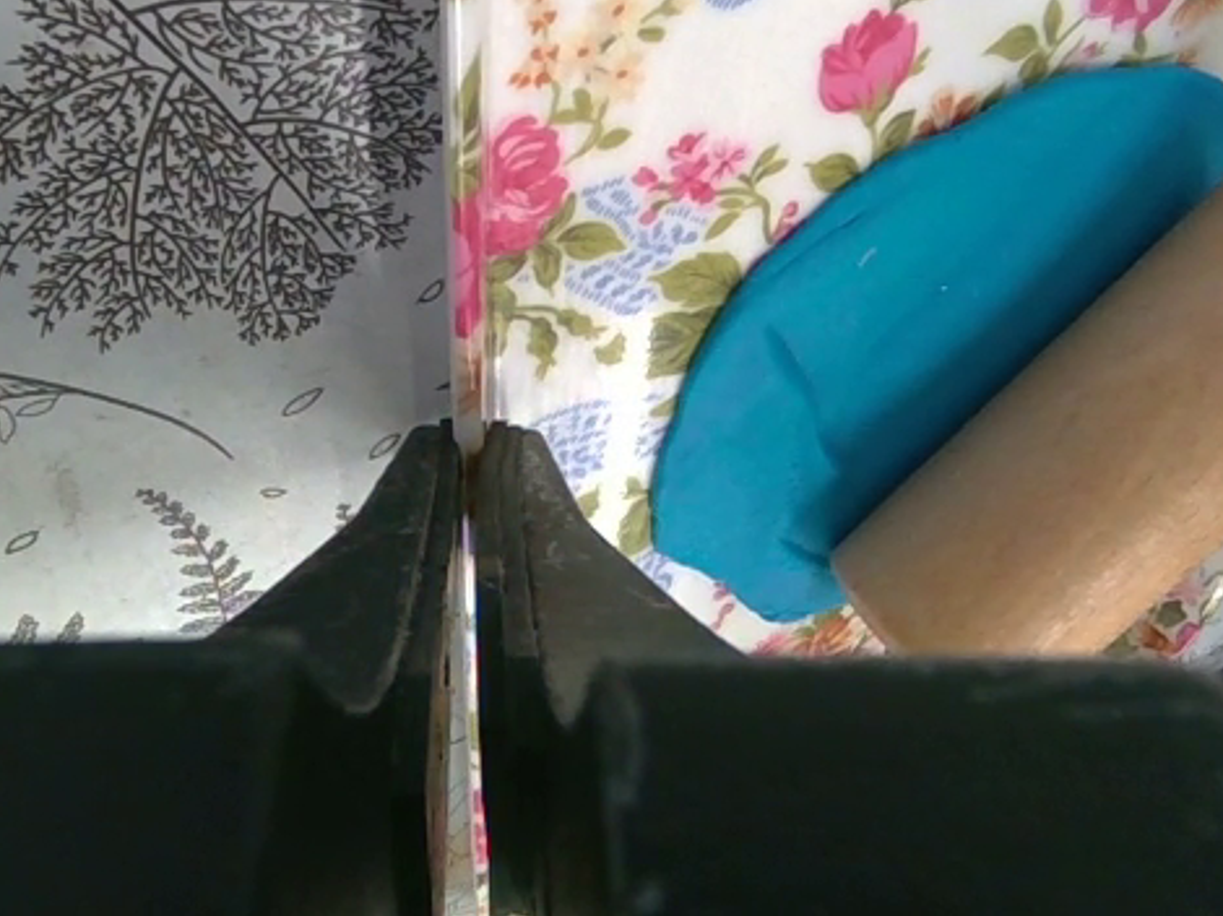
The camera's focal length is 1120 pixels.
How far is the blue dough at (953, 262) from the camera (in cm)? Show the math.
Actual span: about 10.3 cm
Edges: (683, 561), (1131, 68)
Apparent span = sqrt((1131 - 683)^2 + (561 - 68)^2) = 666 px
Depth = focal length * actual span / apparent span = 1120 * 10.3 / 666 = 17.3 cm
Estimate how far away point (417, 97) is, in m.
0.125
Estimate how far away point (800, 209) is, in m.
0.154
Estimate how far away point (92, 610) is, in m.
0.145
